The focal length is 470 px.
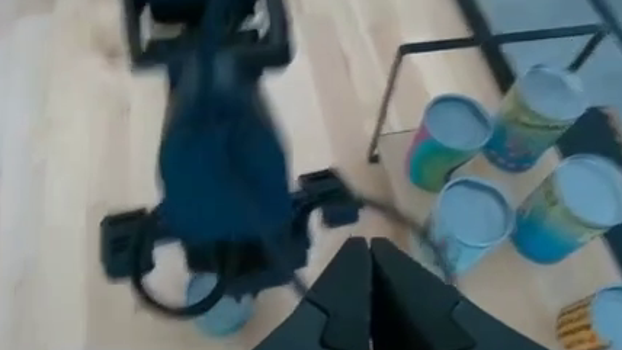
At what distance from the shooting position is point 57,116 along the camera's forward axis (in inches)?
22.48

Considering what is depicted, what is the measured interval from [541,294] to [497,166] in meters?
0.14

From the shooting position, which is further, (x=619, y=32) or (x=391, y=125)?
(x=619, y=32)

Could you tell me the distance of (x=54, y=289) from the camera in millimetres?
469

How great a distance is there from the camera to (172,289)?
473mm

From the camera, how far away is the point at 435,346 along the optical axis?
0.199 ft

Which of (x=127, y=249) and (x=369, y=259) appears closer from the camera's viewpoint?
(x=369, y=259)

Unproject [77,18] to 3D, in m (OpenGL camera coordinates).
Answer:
(-0.321, 0.216, -0.652)

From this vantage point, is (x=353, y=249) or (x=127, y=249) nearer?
(x=353, y=249)

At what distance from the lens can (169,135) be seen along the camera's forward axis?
20.3cm

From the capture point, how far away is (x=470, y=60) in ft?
2.12

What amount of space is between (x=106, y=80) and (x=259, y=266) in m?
0.43

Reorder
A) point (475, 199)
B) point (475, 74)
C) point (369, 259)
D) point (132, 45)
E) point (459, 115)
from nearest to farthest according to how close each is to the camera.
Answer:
point (369, 259) → point (132, 45) → point (475, 199) → point (459, 115) → point (475, 74)

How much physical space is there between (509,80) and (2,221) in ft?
2.05

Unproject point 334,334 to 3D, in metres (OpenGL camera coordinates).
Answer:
(0.003, -0.021, -0.063)

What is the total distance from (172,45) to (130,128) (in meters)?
0.36

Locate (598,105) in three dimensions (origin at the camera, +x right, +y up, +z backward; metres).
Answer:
(1.058, 0.256, -1.718)

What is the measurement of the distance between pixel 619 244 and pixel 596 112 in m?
0.51

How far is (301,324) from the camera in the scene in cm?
6.6

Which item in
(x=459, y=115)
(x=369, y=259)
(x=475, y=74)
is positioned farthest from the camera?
(x=475, y=74)

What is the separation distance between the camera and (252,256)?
279mm

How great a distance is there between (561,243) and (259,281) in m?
0.28

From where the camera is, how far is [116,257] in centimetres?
30.0
